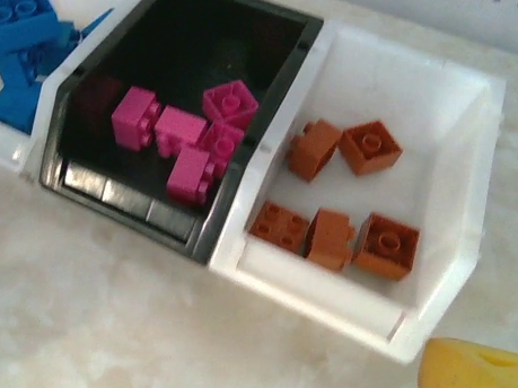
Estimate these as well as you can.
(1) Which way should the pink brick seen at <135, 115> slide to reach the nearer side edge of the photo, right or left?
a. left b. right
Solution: a
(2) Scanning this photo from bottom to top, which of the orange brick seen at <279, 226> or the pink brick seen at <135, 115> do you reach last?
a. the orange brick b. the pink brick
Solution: b
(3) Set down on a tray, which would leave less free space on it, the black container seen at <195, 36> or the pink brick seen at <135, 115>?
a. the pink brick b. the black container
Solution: b
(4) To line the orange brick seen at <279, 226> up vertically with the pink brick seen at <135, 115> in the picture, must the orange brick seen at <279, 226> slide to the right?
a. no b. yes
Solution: a
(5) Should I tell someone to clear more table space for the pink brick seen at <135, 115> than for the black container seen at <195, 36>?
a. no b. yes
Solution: a
